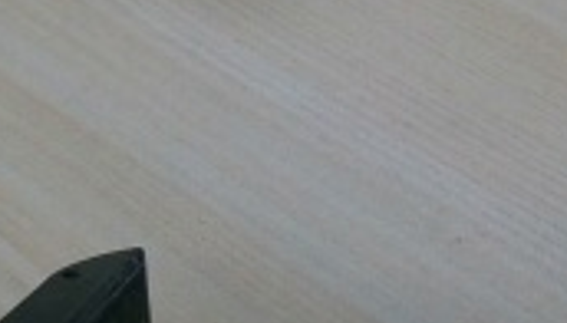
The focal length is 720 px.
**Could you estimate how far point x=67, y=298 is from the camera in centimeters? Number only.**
8.1

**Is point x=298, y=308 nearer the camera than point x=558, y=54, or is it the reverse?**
point x=298, y=308

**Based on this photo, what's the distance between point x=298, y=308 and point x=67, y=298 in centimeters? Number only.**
6.5

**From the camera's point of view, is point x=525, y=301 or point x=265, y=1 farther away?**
point x=265, y=1

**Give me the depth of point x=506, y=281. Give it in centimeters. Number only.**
13.8

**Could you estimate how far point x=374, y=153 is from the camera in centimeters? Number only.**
15.3

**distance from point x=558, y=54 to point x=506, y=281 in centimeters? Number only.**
5.7

